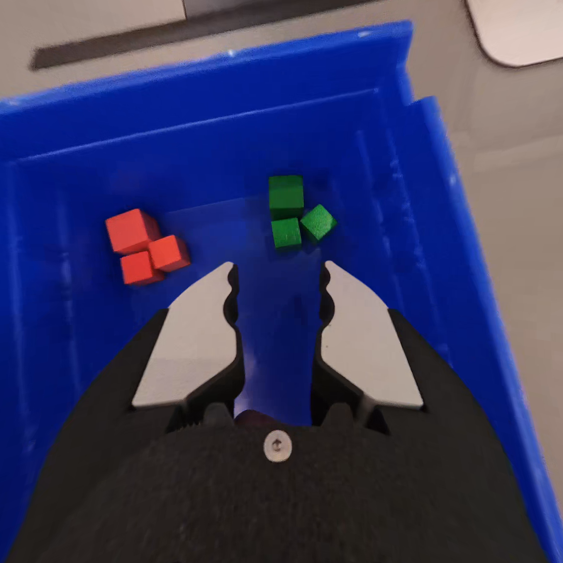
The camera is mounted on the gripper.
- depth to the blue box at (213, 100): 0.117 m
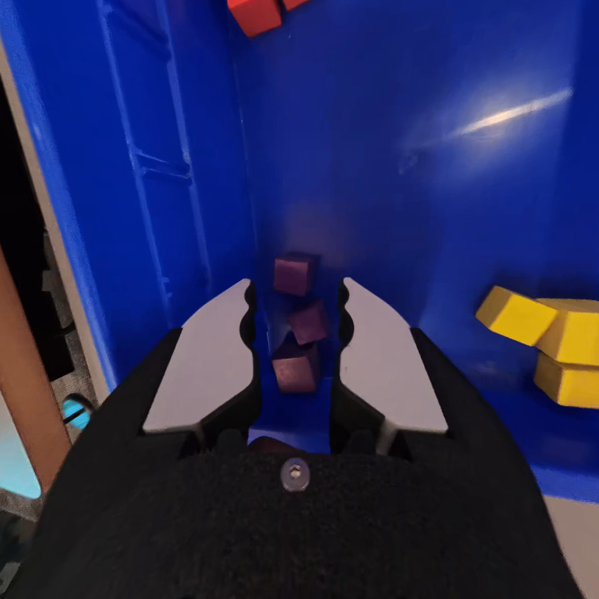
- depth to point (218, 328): 0.092 m
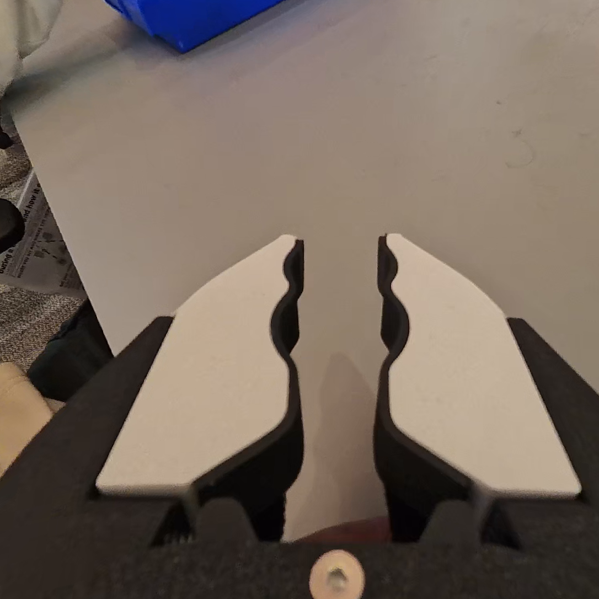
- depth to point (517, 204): 0.214 m
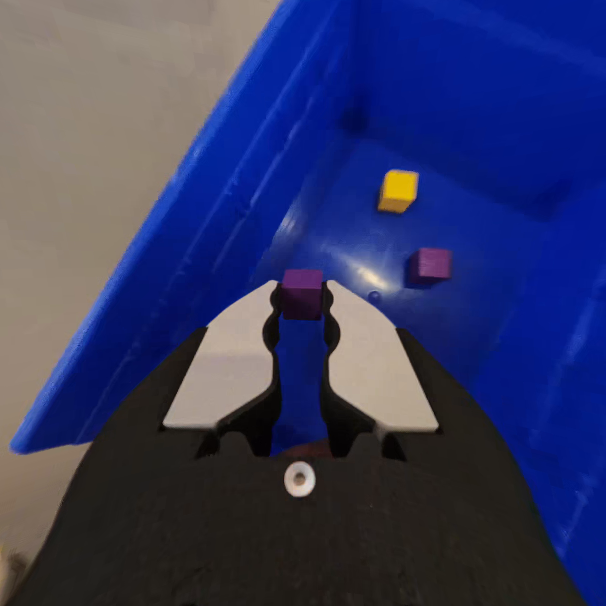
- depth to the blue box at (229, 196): 0.134 m
